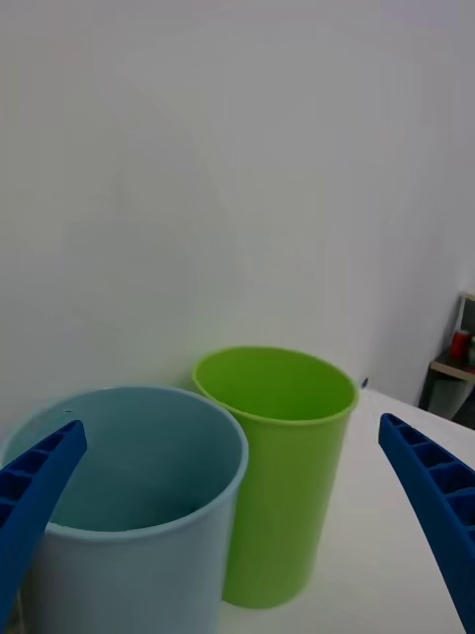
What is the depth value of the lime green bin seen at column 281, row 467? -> 33.2 cm
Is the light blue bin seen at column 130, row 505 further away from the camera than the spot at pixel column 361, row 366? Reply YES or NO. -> NO
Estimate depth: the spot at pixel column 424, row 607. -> 40.8 cm
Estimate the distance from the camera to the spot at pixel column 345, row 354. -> 78.9 cm
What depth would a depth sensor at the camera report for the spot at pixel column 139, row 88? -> 30.5 cm
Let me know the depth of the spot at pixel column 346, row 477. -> 59.4 cm
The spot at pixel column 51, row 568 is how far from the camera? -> 20.9 cm
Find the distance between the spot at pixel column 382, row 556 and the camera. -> 46.4 cm
